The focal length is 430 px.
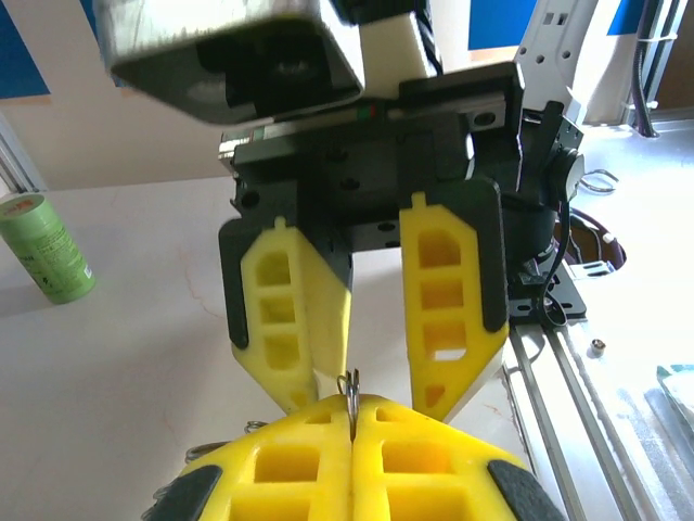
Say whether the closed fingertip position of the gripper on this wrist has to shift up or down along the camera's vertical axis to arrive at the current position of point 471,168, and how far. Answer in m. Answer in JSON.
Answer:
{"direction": "up", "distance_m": 0.060}

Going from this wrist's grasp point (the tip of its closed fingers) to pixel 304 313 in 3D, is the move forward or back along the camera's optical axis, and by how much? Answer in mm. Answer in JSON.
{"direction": "forward", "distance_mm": 26}

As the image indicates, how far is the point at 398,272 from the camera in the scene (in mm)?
432

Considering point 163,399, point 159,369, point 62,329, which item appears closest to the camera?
point 163,399

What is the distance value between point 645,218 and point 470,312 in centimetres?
45.8

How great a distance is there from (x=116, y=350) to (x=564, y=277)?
41.9 centimetres

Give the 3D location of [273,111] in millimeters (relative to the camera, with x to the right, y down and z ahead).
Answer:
(-17, -35, 100)

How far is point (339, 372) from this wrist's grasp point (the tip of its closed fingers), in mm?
47

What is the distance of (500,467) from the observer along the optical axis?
6.3cm

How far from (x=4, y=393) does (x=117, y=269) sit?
6.55 inches

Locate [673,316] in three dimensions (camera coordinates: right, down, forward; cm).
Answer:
(27.1, 4.7, 35.1)

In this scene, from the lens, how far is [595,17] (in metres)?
0.305

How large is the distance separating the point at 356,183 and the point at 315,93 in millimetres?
47

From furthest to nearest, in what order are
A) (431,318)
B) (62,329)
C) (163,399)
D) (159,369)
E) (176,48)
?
(62,329)
(159,369)
(163,399)
(431,318)
(176,48)

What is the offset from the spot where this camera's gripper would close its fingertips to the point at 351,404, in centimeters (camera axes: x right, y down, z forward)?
(-0.1, -0.6, -0.9)

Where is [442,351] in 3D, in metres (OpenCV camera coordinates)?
(0.025, 0.024, 0.113)

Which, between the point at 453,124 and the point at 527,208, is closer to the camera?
the point at 453,124

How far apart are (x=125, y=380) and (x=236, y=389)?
0.103 meters

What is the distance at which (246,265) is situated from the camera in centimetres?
12.5

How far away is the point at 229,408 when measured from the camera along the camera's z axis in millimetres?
328

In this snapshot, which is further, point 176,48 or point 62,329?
point 62,329

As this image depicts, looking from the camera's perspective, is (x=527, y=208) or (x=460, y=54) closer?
(x=527, y=208)

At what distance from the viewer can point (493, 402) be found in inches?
12.18

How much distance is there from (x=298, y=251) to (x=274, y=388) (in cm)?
3.9

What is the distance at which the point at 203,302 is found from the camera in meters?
0.430

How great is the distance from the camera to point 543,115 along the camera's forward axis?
32.2 cm

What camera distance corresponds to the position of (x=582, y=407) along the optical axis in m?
0.298
